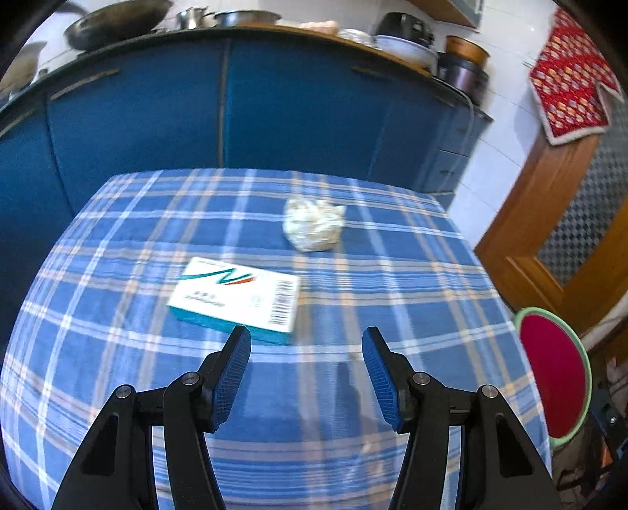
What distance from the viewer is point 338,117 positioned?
537mm

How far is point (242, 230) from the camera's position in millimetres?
240

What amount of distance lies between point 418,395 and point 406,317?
0.450 ft

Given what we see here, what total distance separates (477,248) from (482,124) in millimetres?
687

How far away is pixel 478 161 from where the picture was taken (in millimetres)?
978

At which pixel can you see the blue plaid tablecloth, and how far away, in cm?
(118,243), 20.0 cm

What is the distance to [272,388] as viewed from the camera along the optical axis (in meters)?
0.142

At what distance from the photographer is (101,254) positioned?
18.7cm

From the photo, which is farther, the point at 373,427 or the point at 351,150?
the point at 351,150

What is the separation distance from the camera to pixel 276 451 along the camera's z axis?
0.373ft

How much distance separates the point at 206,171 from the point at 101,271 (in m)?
0.212

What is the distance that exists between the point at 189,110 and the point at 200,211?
0.292 m

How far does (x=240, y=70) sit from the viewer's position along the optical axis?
34.3 centimetres

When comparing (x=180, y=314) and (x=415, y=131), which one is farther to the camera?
(x=415, y=131)

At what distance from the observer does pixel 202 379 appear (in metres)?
0.072

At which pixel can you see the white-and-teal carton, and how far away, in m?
(238, 300), 0.161 m

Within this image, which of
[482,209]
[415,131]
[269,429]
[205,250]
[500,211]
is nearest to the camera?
[269,429]

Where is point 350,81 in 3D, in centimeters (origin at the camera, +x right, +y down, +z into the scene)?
(10.4, -46.5, 46.4)

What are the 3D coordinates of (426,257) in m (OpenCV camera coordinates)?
(0.136, -0.012, 0.256)

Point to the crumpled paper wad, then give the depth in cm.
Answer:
[313,228], 20.0 cm
